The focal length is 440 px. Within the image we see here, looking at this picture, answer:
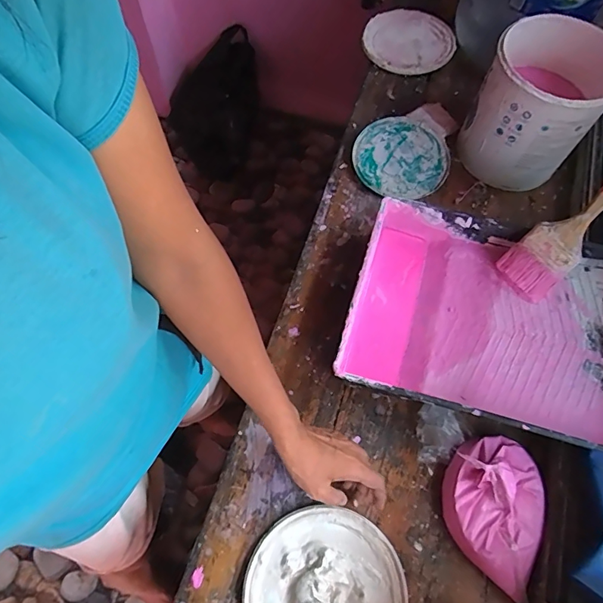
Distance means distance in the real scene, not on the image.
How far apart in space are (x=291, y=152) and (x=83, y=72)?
1563mm

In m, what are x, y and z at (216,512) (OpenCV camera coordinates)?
(-0.102, 0.254, 0.530)

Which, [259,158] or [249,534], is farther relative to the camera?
[259,158]

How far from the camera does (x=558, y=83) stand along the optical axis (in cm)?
71.5

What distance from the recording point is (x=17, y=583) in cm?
110.0

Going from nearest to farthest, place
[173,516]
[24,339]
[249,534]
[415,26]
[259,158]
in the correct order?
[24,339], [249,534], [415,26], [173,516], [259,158]

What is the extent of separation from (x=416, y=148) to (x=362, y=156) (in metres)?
0.093

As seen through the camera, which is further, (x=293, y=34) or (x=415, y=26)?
(x=293, y=34)

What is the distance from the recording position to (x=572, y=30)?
25.43 inches

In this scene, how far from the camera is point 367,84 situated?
846 mm

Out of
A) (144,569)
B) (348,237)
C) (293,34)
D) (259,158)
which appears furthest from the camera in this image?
(259,158)

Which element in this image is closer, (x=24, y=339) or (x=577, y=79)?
(x=24, y=339)

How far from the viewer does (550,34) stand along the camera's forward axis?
661 mm

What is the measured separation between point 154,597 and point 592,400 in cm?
101.9

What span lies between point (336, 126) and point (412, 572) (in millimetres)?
1514

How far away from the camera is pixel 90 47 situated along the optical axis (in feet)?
0.641

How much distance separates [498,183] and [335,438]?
0.539 m

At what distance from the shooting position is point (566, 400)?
54.2 centimetres

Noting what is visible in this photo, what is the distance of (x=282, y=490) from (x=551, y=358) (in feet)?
1.248

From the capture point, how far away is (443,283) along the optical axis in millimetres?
623

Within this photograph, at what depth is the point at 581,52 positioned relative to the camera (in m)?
0.661

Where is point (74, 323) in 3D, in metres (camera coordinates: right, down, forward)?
(-0.110, 0.011, 0.215)

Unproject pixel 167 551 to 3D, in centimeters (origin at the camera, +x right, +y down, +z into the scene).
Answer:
(-33.6, 62.8, 111.0)
